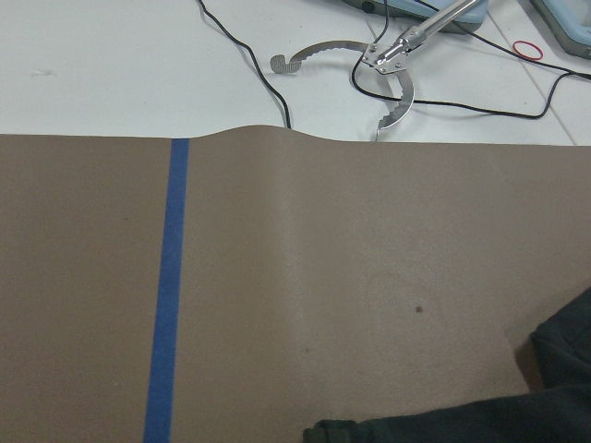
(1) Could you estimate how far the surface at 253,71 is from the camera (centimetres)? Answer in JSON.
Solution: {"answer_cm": 47.9}
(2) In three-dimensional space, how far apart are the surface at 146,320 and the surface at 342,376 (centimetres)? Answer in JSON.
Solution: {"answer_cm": 9.0}
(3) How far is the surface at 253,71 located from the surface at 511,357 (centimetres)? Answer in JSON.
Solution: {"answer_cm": 39.1}
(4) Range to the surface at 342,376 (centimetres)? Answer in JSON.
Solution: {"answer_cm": 18.8}
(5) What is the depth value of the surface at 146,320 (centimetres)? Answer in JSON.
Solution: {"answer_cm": 19.2}
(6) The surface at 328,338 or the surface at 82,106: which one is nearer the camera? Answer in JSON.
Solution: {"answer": "surface at 328,338"}
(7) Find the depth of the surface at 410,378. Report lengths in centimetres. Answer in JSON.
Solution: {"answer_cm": 19.1}
